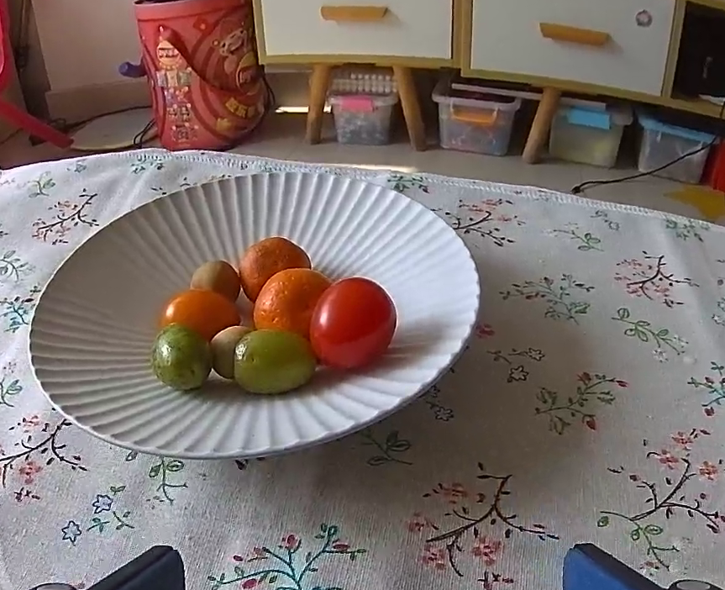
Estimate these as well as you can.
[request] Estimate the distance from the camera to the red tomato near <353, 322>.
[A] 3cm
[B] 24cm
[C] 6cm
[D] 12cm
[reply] [B]
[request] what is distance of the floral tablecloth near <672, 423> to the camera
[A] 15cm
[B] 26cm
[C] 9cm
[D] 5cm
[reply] [B]
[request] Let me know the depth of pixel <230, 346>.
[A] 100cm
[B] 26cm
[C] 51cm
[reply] [B]
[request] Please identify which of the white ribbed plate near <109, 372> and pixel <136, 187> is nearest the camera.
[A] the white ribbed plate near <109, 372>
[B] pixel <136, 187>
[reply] [A]
